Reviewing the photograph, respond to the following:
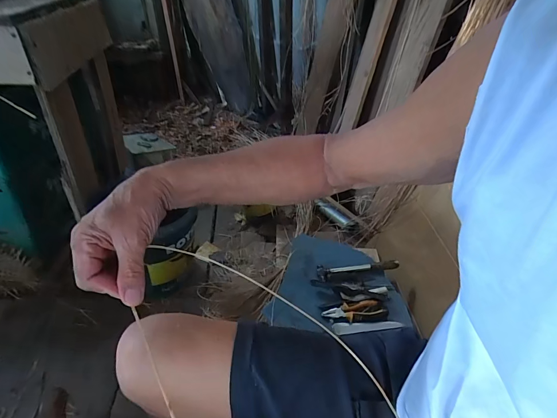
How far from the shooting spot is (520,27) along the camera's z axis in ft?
0.62

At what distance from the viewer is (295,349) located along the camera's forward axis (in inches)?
16.53

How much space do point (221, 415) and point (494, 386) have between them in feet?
0.99

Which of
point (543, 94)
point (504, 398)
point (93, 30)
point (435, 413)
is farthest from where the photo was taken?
point (93, 30)

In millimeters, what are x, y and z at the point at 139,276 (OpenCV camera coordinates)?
(-138, 67, 326)

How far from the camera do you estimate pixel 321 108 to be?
1.80 metres

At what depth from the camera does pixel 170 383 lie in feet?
1.24

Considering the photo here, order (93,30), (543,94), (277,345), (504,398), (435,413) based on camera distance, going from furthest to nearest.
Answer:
1. (93,30)
2. (277,345)
3. (435,413)
4. (504,398)
5. (543,94)

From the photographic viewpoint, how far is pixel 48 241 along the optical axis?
1.00 m

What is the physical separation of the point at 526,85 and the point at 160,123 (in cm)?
247.0

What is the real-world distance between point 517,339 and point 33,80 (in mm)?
914

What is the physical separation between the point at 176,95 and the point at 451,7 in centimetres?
207.5

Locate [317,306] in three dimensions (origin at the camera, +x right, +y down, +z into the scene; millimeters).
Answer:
(99, 245, 825)

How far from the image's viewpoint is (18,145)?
35.29 inches

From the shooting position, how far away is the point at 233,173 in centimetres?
37.8

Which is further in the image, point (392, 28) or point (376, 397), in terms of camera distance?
point (392, 28)

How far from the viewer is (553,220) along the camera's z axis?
0.597ft

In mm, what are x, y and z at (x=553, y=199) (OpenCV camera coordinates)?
(152, -5, 182)

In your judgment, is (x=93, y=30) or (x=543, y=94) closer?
(x=543, y=94)

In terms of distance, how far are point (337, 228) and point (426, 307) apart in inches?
20.71

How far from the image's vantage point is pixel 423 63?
1.16 metres

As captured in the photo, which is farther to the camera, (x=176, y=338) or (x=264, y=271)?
(x=264, y=271)

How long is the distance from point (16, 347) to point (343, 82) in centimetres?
181.1
